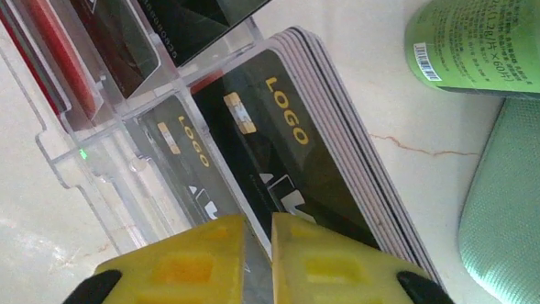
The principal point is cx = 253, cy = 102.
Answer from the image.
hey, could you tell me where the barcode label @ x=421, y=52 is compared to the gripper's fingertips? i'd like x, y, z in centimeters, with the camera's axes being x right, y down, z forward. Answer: 7.6, -5.7, 7.1
